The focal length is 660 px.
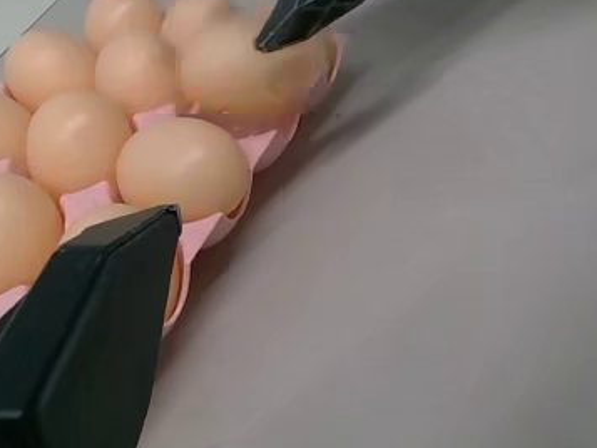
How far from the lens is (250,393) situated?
21.2 centimetres

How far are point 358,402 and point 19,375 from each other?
153mm

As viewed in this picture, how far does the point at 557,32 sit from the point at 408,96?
0.09m

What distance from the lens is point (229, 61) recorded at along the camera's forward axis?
0.26 metres

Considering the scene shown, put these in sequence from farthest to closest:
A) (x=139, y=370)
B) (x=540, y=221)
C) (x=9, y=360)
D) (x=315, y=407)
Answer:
(x=540, y=221)
(x=315, y=407)
(x=139, y=370)
(x=9, y=360)

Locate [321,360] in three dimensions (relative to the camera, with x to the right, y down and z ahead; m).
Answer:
(0.008, 0.044, 0.216)

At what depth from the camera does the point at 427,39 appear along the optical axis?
0.33 metres

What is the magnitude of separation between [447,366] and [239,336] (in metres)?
0.07

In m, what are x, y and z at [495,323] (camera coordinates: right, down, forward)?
(0.065, 0.033, 0.215)

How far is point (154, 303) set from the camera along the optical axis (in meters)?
0.09

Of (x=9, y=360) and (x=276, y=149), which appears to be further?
(x=276, y=149)

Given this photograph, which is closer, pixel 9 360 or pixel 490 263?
pixel 9 360

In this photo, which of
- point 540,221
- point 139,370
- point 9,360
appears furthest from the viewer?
point 540,221

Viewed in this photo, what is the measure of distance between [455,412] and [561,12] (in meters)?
0.23

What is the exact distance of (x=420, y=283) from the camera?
0.758 ft

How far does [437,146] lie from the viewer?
27.8cm

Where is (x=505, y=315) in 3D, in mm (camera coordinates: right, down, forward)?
(69, 30, 216)

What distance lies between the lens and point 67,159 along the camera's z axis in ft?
0.79

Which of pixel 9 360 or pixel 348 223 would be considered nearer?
pixel 9 360

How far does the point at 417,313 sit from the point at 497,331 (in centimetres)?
2.7

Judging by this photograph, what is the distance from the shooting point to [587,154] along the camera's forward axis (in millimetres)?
262

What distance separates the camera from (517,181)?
0.26 m
